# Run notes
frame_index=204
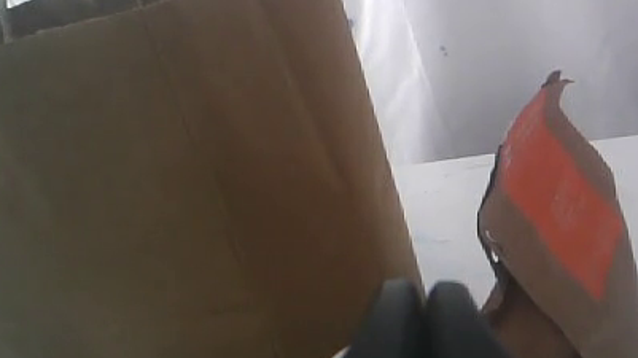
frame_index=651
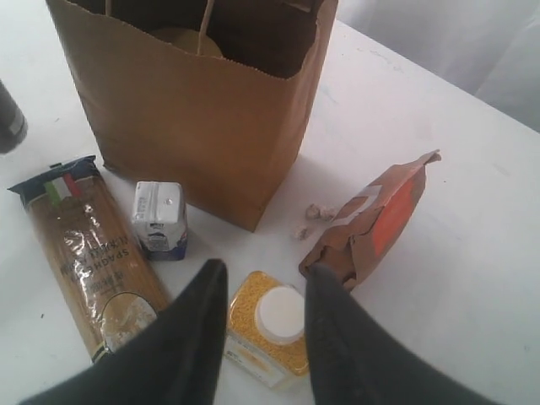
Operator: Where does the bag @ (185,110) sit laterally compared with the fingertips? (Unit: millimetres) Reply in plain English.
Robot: That's 63 millimeters left.
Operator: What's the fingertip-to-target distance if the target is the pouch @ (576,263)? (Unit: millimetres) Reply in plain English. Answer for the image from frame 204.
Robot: About 240 millimeters straight-line.
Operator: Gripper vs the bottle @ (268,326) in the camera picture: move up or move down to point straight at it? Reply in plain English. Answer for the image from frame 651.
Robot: Nudge it down.
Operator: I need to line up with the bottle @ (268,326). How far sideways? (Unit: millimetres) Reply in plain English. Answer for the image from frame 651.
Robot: For the bottle @ (268,326): 2 millimeters right.
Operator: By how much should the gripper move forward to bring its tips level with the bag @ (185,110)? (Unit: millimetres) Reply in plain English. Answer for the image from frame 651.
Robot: The bag @ (185,110) is 226 millimeters ahead.
